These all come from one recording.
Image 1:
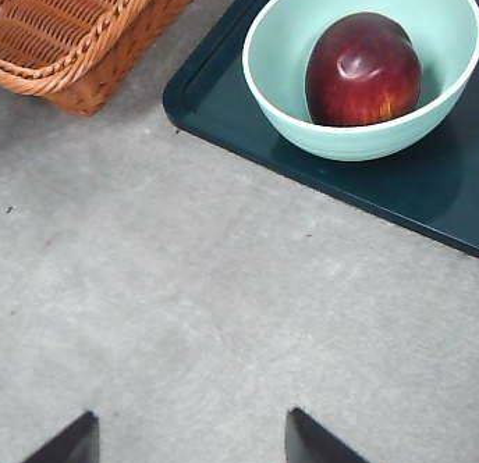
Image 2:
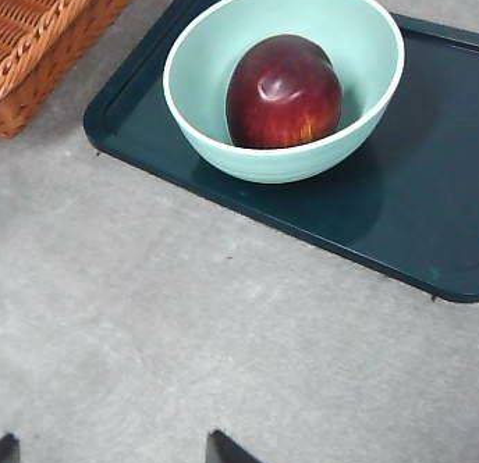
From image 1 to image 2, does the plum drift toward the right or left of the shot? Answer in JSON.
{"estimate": "left"}

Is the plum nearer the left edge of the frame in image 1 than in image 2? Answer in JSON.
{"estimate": "no"}

